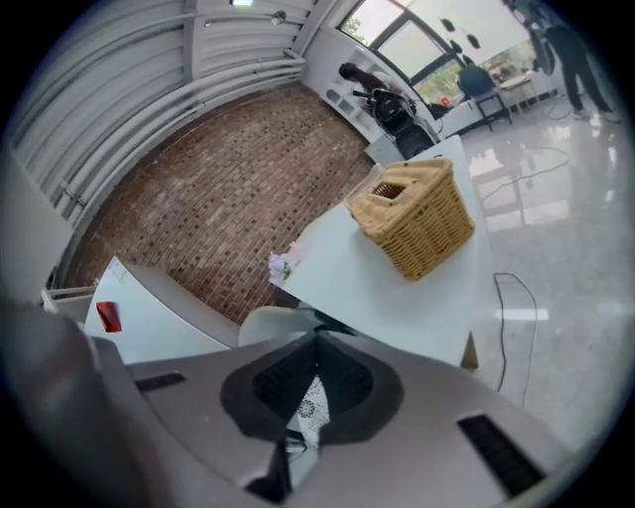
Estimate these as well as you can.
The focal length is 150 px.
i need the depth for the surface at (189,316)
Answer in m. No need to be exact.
0.61 metres
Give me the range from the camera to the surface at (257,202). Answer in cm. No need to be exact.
135 centimetres
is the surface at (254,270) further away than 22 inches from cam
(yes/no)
yes
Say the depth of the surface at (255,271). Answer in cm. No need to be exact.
128 centimetres
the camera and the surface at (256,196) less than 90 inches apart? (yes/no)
yes
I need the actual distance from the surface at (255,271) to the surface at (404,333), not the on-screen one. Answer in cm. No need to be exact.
131 centimetres
